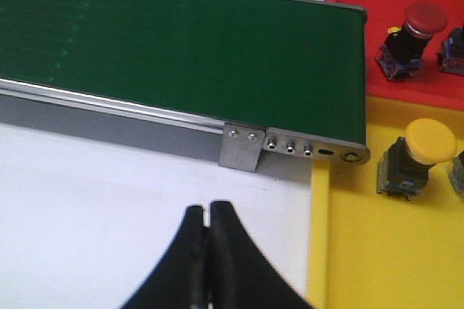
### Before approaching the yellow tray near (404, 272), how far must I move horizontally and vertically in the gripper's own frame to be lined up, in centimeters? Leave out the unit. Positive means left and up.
(-15.1, -16.9)

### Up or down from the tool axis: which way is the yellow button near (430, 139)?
down

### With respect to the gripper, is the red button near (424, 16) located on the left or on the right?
right

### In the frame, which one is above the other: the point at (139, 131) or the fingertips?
the point at (139, 131)

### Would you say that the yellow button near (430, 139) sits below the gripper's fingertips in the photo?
no

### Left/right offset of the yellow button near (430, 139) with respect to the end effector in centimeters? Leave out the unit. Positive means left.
-16.3

